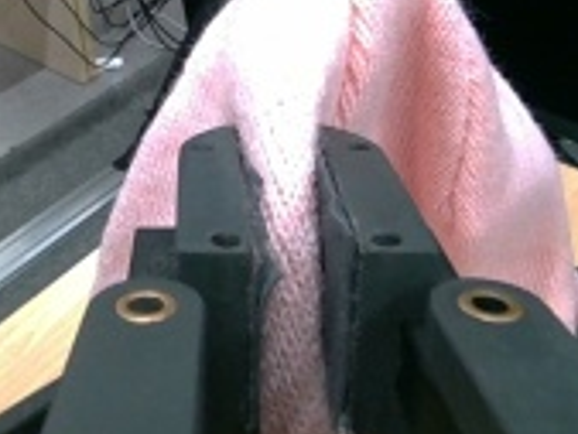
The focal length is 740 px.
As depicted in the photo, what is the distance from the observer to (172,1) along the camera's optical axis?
197.3 centimetres

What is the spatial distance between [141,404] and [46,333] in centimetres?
43.3

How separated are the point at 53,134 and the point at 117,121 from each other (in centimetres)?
14.5

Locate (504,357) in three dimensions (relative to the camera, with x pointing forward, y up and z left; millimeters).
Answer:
(67, -12, -18)

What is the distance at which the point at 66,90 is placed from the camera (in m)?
1.670

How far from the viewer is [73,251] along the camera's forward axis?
4.326 feet

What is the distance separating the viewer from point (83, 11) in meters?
1.601

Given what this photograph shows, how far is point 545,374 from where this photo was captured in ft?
0.212

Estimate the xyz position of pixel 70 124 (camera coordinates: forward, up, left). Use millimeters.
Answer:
(1576, 202, 483)

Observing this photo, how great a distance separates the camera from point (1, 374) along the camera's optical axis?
0.442 meters

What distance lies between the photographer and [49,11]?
1.581m

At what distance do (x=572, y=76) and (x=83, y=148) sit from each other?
94.2cm

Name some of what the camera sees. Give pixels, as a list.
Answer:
- pink knit (364,80)

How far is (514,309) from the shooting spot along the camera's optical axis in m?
0.074
